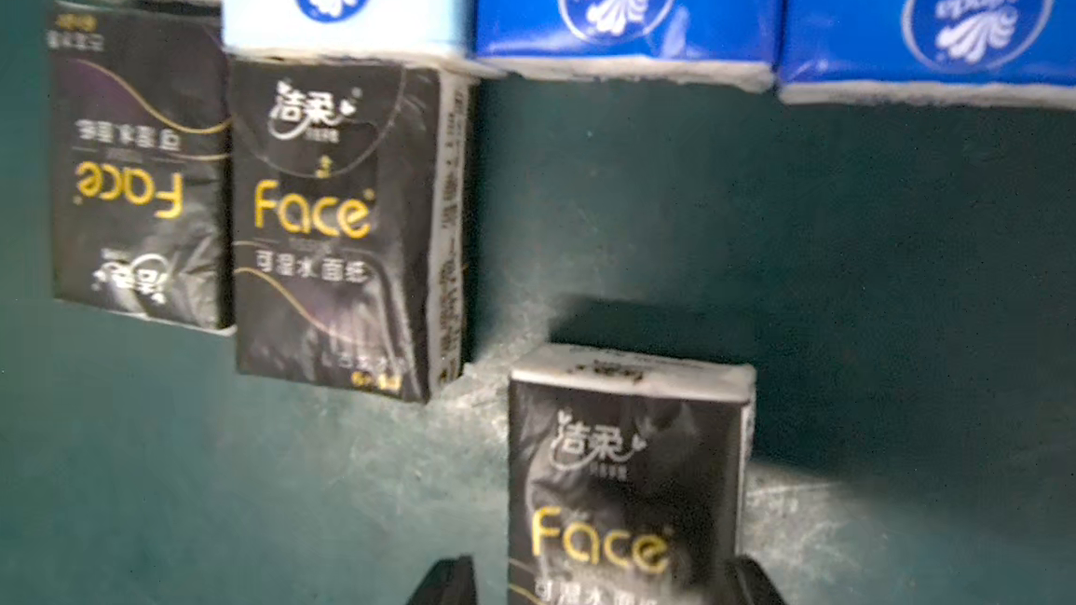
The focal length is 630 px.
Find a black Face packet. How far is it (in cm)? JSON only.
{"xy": [631, 433], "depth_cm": 11.2}
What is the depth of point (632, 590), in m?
0.11
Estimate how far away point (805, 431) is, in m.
0.13
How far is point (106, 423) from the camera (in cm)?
16.9
